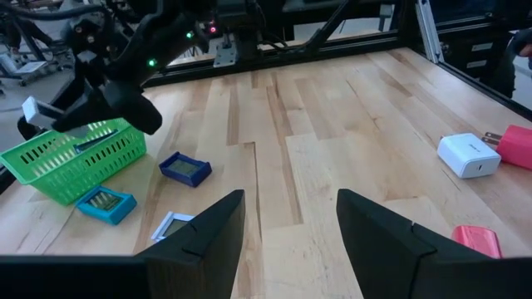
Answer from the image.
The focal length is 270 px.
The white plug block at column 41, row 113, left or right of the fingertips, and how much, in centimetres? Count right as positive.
-26
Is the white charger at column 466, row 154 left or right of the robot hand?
right
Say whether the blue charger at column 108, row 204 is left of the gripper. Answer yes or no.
Yes
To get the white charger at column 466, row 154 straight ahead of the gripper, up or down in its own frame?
down
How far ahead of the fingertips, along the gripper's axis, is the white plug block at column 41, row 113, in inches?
8
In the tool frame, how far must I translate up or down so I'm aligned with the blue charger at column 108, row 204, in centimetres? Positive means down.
11
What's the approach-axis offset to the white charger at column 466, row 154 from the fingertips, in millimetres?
165
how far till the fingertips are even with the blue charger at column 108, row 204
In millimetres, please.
174
